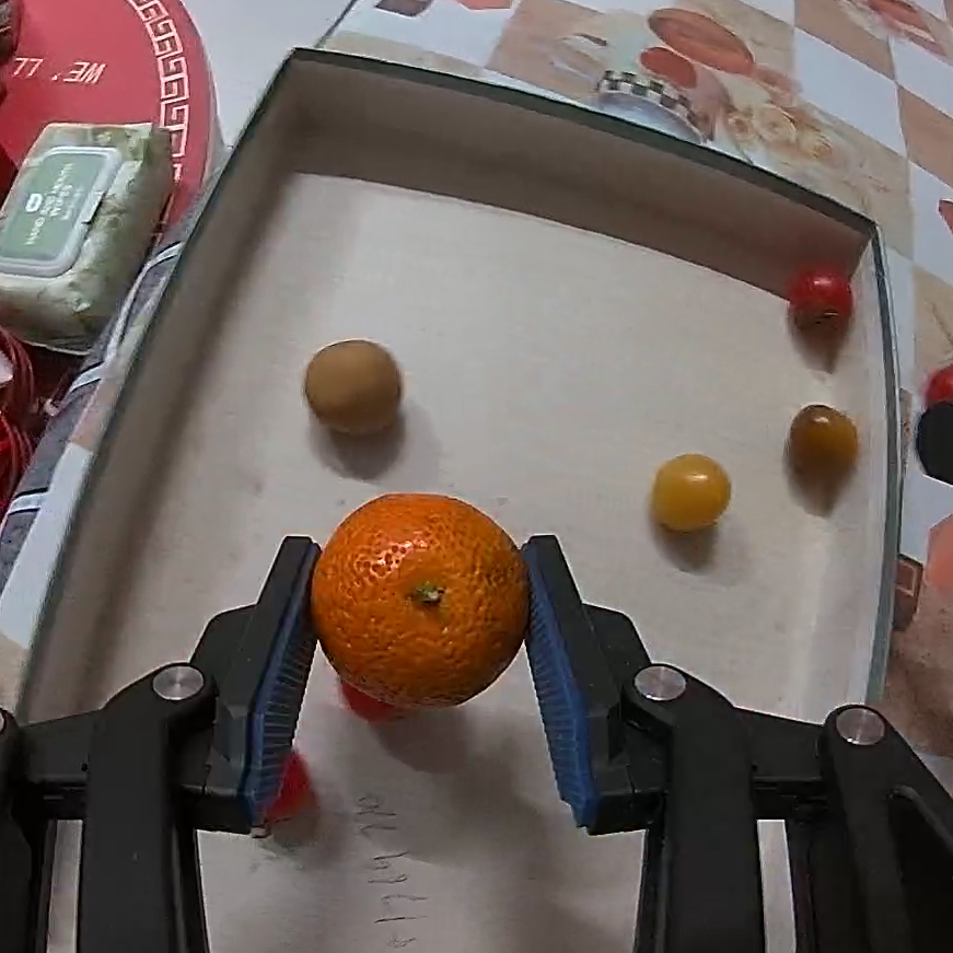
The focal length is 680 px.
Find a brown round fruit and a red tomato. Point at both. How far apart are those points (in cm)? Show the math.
Brown round fruit: at (349, 381), depth ≈ 16.9 cm
Red tomato: at (817, 298), depth ≈ 19.6 cm
Gap across the image ≈ 15.3 cm
Depth gap = 19.6 - 16.9 = 2.7 cm
Total distance = √(gap across the image² + depth gap²) = √(15.3² + 2.7²) = 15.5 cm
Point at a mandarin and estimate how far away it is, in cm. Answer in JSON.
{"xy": [422, 583], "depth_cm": 9.8}
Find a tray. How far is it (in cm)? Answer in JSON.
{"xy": [568, 278], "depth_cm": 20.9}
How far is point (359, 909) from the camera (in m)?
0.136
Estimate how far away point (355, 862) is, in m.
0.142
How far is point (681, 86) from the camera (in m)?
0.250
